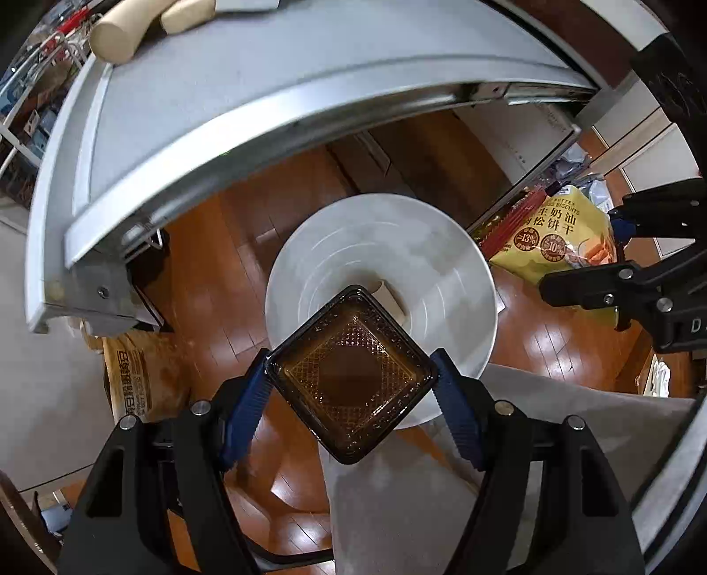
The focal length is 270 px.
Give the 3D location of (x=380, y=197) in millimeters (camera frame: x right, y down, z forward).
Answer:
(37, -114, 323)

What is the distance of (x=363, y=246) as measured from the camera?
414 mm

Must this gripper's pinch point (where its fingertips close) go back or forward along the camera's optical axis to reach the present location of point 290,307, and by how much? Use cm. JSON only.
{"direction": "forward", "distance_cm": 19.9}

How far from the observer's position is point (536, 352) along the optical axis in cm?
82.9

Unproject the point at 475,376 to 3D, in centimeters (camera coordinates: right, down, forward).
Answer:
(14.8, 10.4, 28.8)

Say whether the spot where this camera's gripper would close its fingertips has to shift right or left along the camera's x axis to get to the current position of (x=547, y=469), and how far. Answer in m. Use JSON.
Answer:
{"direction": "right", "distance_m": 0.059}

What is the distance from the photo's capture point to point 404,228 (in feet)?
1.208

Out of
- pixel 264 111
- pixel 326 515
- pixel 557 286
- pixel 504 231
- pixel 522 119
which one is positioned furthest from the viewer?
pixel 326 515

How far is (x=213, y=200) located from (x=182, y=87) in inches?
34.23

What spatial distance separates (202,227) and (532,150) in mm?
914

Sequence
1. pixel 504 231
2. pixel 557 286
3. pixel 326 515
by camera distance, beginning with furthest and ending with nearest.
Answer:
pixel 326 515, pixel 504 231, pixel 557 286

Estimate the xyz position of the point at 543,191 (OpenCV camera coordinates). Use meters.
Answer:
(0.114, -0.057, 0.123)

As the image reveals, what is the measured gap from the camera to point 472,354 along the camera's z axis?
317mm

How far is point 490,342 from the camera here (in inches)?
11.69

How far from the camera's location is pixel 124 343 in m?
0.463

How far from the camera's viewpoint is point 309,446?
723mm

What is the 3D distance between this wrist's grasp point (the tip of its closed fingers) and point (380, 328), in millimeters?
30

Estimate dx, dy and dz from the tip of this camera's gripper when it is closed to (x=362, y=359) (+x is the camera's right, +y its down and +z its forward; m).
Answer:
(0.005, -0.007, -0.024)

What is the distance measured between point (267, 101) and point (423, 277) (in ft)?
1.253

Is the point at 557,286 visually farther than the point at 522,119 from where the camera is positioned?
No

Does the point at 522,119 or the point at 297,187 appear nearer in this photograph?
the point at 522,119

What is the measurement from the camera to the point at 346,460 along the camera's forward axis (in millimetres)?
89

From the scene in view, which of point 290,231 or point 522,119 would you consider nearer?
point 522,119

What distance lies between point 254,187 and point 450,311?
76.3cm

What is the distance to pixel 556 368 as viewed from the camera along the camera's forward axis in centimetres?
82.8

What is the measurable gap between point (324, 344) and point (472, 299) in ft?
0.964

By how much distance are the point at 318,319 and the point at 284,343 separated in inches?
0.67
